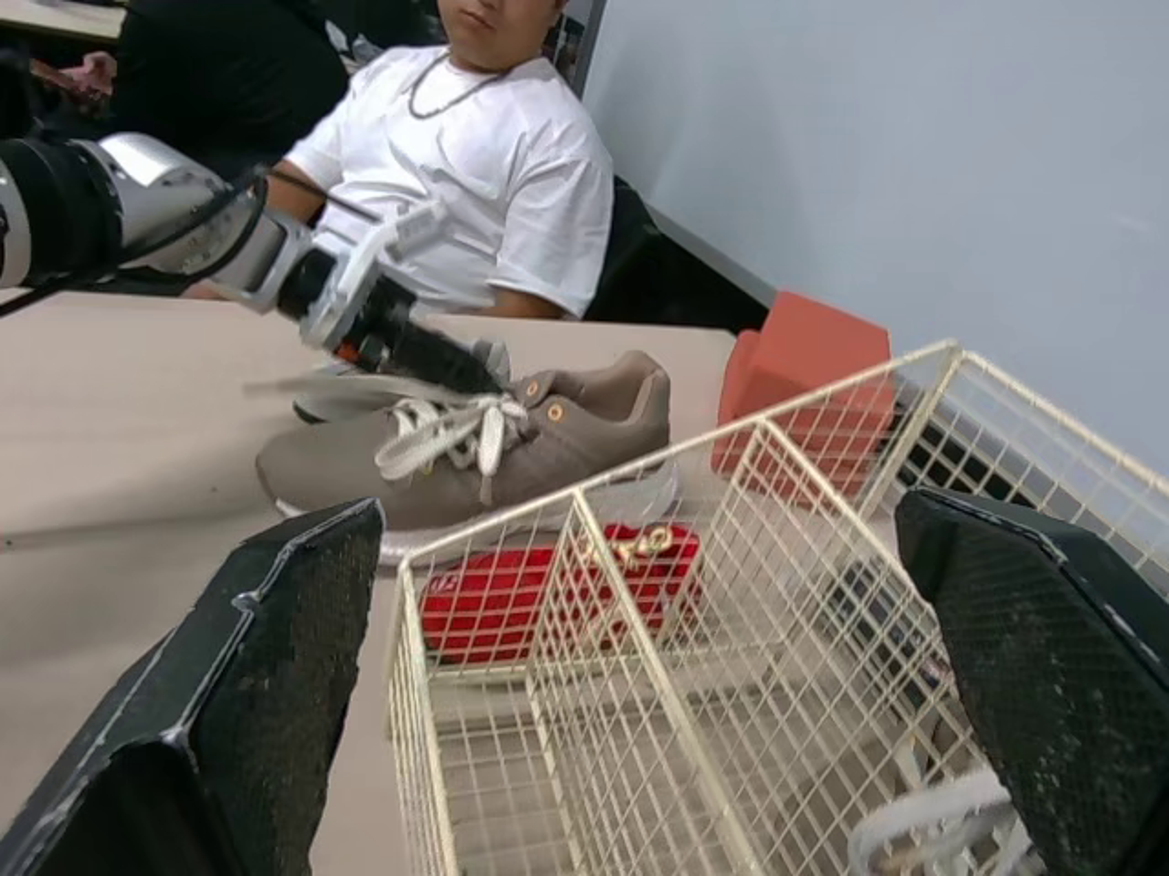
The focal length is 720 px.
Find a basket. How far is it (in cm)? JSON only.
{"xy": [545, 719], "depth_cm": 33.5}
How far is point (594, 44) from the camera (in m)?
1.277
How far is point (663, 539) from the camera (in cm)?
36.5
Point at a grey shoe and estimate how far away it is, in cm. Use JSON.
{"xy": [444, 457], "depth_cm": 38.6}
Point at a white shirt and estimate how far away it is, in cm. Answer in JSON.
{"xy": [517, 163], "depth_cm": 89.7}
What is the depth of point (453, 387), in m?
0.425
